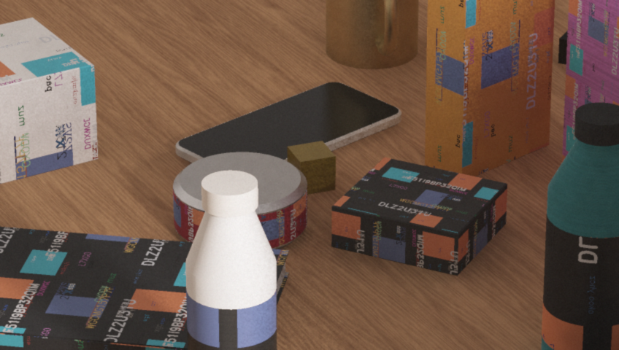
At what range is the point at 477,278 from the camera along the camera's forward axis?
1.698m

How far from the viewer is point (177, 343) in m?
1.594

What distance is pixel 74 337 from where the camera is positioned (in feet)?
5.253

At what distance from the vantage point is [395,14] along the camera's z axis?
1.922 metres

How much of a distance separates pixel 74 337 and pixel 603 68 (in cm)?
38.6

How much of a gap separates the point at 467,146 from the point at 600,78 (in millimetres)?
110

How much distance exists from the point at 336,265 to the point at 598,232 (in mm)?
225

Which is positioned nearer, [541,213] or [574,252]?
[574,252]

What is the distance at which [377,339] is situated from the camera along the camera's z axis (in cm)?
163.1

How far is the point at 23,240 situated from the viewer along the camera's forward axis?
1.709 meters

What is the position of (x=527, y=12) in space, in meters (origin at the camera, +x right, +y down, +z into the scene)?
(0.142, -0.106, 1.802)

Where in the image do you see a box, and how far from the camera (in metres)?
(419, 216), 1.707 metres

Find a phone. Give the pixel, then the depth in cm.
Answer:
(296, 124), 187.7 cm

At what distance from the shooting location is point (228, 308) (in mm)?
1472

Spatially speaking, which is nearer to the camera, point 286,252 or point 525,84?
point 286,252

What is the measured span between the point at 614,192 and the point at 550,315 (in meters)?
0.091

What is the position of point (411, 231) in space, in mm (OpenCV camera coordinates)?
(63, 35, 1701)

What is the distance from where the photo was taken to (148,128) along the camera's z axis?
6.201ft

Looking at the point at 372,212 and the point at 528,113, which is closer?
the point at 372,212
